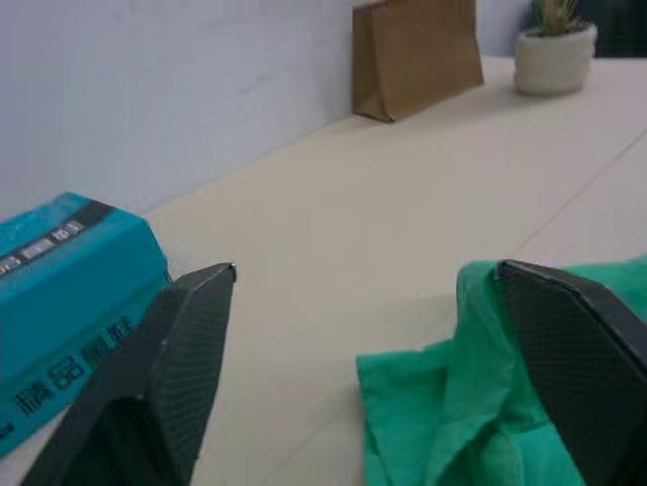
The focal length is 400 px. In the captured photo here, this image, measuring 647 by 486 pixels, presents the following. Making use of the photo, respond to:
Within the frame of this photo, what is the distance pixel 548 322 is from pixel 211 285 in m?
0.069

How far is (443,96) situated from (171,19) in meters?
0.430

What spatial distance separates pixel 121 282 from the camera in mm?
285

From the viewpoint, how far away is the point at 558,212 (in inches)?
14.82

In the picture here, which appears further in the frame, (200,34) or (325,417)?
(200,34)

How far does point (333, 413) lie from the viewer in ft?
0.758

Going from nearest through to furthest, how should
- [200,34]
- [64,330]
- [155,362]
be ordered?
[155,362] < [64,330] < [200,34]

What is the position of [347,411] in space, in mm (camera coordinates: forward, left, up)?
(231, -14, -97)

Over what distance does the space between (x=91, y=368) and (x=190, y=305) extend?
0.881 feet

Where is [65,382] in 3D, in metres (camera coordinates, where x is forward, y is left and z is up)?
(0.273, 0.178, -0.096)

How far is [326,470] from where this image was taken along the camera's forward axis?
204mm

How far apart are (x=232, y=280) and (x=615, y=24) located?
3.562 feet

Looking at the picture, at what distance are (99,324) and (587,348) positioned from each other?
0.298 metres

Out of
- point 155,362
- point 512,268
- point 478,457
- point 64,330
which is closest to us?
point 155,362

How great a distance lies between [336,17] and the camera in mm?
595

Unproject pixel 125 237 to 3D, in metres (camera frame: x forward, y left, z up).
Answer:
(0.282, 0.140, 0.004)

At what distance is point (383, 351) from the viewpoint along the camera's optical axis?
26.3 centimetres

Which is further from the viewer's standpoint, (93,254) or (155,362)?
(93,254)

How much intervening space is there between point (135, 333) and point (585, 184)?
464 millimetres

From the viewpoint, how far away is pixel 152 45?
47.2 cm

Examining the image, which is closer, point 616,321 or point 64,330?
point 616,321

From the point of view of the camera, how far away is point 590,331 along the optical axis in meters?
0.067

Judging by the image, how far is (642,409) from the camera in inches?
2.25
